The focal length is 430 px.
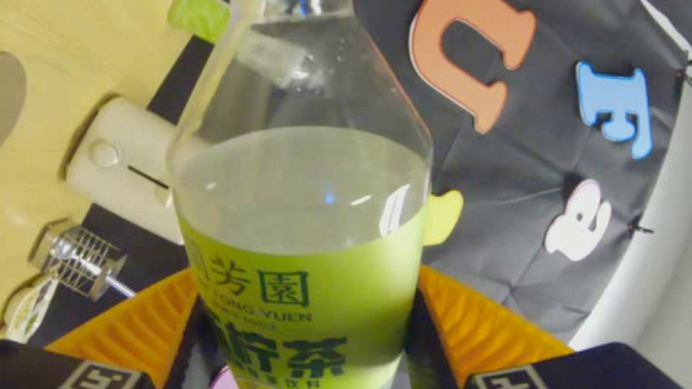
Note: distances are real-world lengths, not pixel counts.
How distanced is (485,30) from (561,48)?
0.799 ft

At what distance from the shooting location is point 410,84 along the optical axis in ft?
2.581

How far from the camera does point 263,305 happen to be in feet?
0.325

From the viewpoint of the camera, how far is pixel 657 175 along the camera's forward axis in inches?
44.78

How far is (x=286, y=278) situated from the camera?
0.093 m

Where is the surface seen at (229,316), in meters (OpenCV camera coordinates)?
(-0.029, 0.038, 0.108)

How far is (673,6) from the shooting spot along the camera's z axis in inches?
34.41

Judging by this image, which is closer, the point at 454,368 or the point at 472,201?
the point at 454,368

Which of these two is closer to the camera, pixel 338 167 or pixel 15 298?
pixel 338 167

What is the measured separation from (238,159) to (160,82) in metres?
0.651

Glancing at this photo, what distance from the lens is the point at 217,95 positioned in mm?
89

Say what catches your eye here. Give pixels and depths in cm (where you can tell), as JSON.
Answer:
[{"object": "cream-coloured block", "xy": [123, 161], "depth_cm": 41.3}, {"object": "clear plastic bottle", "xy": [299, 193]}]

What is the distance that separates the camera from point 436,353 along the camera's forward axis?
0.346 feet

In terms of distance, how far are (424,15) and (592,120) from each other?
574 millimetres

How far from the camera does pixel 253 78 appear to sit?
8.6cm

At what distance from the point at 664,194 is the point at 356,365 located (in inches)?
60.54

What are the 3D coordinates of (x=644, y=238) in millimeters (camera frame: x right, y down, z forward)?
(1002, 247, 1197)

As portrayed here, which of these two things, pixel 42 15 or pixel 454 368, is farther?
pixel 42 15
